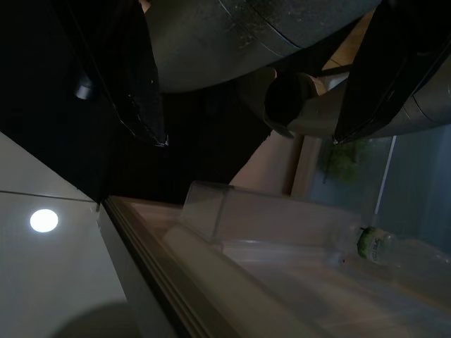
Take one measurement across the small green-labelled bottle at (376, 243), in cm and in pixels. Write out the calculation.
True size ≈ 5.7 cm
Edges: (371, 261), (381, 229)
Apparent size = √((381 - 371)² + (261 - 229)²) = 34 px
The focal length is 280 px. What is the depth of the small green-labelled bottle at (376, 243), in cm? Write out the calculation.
Depth = focal length · true size / apparent size = 280 · 5.7 / 34 = 46.9 cm
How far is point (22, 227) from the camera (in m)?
0.62
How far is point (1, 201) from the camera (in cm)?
60.0
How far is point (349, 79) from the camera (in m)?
0.10
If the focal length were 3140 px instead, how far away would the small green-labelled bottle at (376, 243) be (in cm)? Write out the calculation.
Depth = focal length · true size / apparent size = 3140 · 5.7 / 34 = 526.4 cm
